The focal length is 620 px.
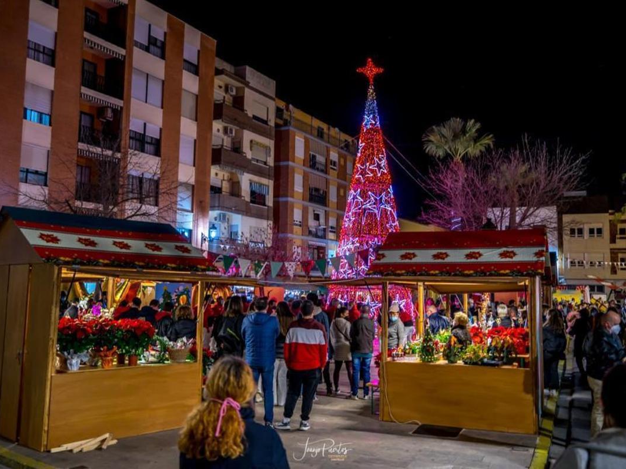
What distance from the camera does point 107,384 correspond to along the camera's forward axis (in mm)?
8608

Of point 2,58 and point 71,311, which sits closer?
point 71,311

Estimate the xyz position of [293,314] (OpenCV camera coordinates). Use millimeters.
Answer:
(-391, 1566, 12101)

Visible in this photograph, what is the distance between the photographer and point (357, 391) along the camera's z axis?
12175mm

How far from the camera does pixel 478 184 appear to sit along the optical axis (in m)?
34.1

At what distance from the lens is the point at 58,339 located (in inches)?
333

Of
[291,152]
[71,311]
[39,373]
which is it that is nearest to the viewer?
[39,373]

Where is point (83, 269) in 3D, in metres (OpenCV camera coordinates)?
(-3.17, 0.48, 8.56)

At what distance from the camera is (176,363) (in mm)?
9644

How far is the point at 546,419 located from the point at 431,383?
2.37 m

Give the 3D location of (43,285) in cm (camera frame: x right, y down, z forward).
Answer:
(-357, 68, 824)

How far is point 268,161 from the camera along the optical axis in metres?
44.2

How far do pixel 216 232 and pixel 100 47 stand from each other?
13.3 m

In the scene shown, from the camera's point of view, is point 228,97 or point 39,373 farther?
point 228,97

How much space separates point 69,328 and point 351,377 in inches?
233

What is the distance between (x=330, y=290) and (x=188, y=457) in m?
20.1

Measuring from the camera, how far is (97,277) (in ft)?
39.4

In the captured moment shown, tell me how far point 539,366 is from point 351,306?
7.63 m

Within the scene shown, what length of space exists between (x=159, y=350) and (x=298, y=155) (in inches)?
1532

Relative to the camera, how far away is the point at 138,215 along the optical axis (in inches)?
992

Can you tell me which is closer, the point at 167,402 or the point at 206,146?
the point at 167,402

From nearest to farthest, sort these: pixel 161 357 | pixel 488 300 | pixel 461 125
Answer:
pixel 161 357, pixel 488 300, pixel 461 125

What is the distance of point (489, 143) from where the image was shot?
3528 centimetres
